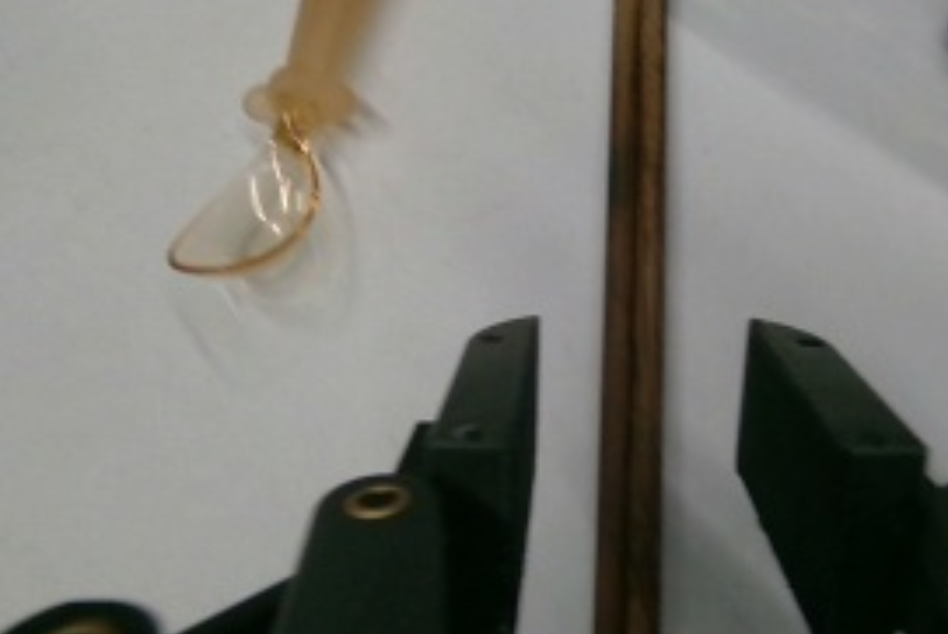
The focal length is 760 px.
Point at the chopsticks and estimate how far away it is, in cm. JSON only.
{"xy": [631, 113], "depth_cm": 17.2}
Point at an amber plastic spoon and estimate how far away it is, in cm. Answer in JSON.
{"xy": [285, 180], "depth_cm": 17.0}
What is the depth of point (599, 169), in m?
0.167
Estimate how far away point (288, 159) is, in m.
0.172
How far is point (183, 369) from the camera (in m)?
0.155
